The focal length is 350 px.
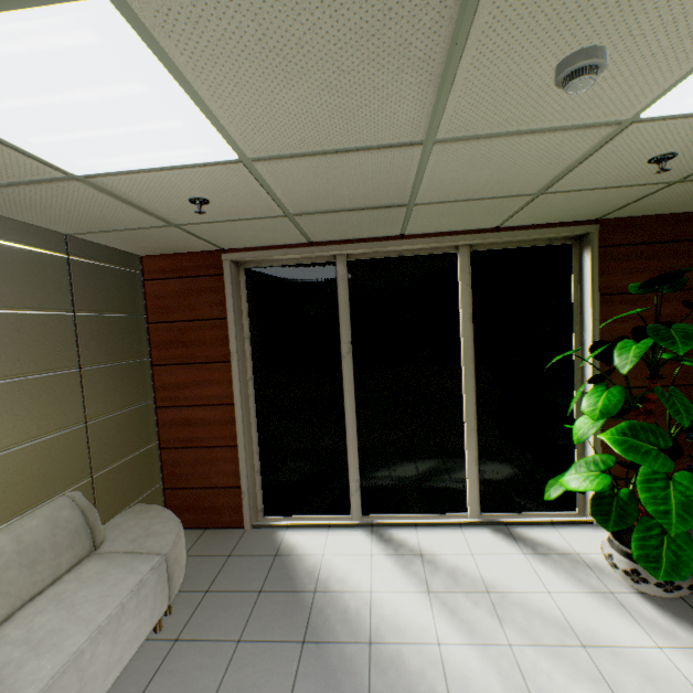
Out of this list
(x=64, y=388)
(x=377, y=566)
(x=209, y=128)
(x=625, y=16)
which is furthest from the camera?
(x=377, y=566)

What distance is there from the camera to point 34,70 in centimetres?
122

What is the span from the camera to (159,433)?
424cm

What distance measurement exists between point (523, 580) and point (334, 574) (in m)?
1.70

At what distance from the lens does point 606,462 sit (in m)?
2.83

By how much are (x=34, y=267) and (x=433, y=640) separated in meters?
4.19

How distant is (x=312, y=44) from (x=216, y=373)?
3.53m

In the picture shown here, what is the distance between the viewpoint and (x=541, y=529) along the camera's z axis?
12.6 ft

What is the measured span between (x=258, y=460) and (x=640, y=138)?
4414 millimetres

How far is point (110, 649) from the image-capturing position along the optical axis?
7.37 ft

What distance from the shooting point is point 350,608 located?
2.93 m

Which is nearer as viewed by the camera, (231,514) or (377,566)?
(377,566)

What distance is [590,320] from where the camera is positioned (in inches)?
147

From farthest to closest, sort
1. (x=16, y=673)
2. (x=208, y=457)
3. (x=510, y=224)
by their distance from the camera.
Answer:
(x=208, y=457), (x=510, y=224), (x=16, y=673)

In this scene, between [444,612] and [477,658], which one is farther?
[444,612]

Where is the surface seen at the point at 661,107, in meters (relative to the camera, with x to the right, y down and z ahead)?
(1.49, -1.13, 1.67)

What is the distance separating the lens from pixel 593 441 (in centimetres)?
381

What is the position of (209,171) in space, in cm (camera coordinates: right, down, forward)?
(-80, -102, 206)

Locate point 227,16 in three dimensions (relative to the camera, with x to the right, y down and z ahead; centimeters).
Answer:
(-35, -98, 106)

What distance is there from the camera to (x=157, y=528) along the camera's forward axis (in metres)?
3.20

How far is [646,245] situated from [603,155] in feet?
7.12

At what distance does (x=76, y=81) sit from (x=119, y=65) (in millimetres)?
204

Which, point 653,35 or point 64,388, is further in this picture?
point 64,388
